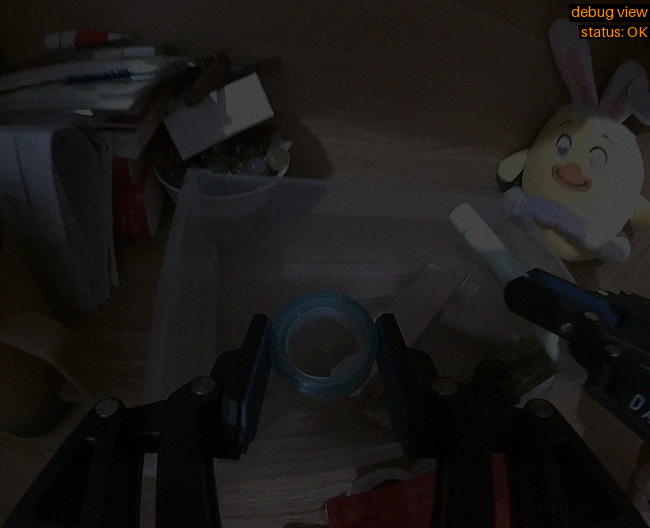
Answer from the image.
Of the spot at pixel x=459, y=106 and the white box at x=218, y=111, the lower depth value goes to the white box at x=218, y=111.
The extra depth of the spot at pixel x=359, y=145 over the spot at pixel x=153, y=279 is 104 millimetres.
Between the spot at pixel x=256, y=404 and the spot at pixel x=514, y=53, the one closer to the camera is the spot at pixel x=256, y=404.
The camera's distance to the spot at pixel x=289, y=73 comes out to 250 millimetres.
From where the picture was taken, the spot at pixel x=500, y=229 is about 263 millimetres away.
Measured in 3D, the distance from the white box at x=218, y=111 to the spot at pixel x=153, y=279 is 127 millimetres.
